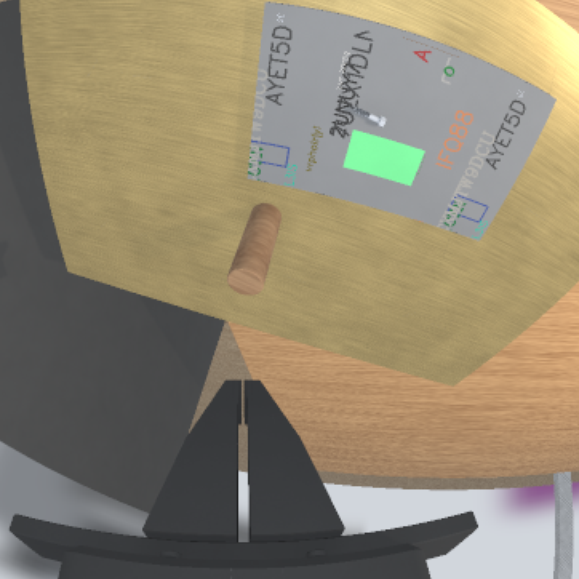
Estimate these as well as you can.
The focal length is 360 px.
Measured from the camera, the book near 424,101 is 194 millimetres away.
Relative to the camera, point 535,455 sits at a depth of 624 millimetres.
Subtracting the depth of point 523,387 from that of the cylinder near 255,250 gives -184 millimetres.
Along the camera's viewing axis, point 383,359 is 423 millimetres out.
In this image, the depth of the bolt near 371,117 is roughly 205 millimetres.
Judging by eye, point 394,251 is 301 millimetres from the camera.
